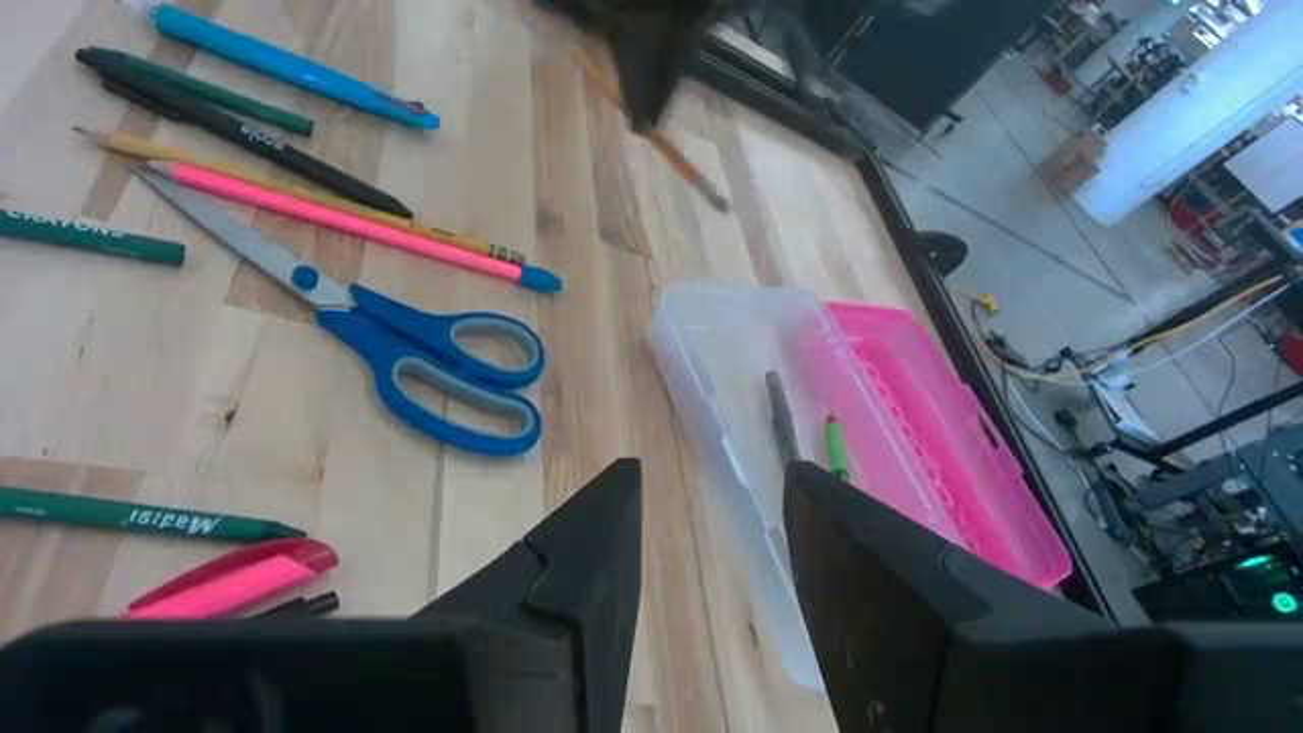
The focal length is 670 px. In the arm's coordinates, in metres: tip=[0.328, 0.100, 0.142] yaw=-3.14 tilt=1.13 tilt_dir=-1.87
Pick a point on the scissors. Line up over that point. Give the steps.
Scissors: at (404, 339)
Where the gripper would land: (419, 693)
Error right in the image ≈ -0.038 m
Error up in the image ≈ 0.134 m
Image right, in the arm's axes = (cos(yaw), sin(yaw)) = (cos(-3.14), sin(-3.14)) = (-1.000, -0.002)
Image up, in the arm's axes = (-sin(yaw), cos(yaw)) = (0.002, -1.000)
Move = error right × image right + error up × image up = -0.038 × (-1.000, -0.002) + 0.134 × (0.002, -1.000) = (0.038, -0.134) m
New position = tip + move = (0.328, 0.100) + (0.038, -0.134) = (0.366, -0.034) m
Length of the move = √(0.038² + (-0.134)²) = 0.139 m
Lined up before the move (within 0.02 m)? 0.139 ≥ 0.02, so no
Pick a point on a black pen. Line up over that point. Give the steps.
Black pen: at (125, 80)
Where the gripper would land: (419, 693)
Error right in the image ≈ -0.178 m
Error up in the image ≈ 0.218 m
Image right, in the arm's axes = (cos(yaw), sin(yaw)) = (cos(-3.14), sin(-3.14)) = (-1.000, -0.002)
Image up, in the arm's axes = (-sin(yaw), cos(yaw)) = (0.002, -1.000)
Move = error right × image right + error up × image up = -0.178 × (-1.000, -0.002) + 0.218 × (0.002, -1.000) = (0.178, -0.218) m
New position = tip + move = (0.328, 0.100) + (0.178, -0.218) = (0.506, -0.118) m
Length of the move = √(0.178² + (-0.218)²) = 0.281 m
Lined up before the move (within 0.02 m)? 0.281 ≥ 0.02, so no
